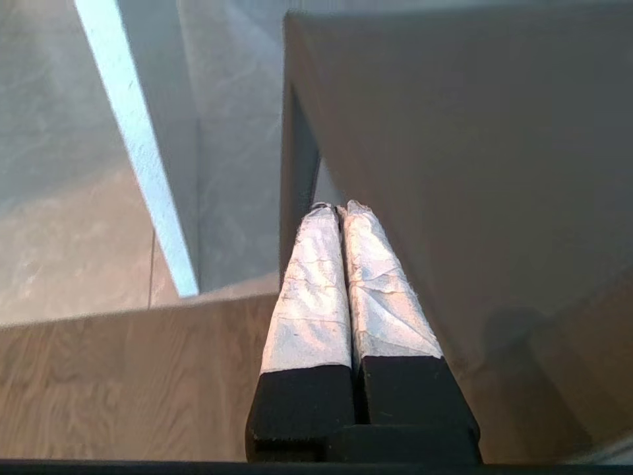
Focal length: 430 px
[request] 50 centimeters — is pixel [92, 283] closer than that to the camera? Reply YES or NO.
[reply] NO
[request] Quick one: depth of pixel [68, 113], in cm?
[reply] 126.6 centimeters
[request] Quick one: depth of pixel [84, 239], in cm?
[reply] 96.6 centimeters
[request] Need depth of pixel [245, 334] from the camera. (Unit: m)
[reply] 0.850 meters
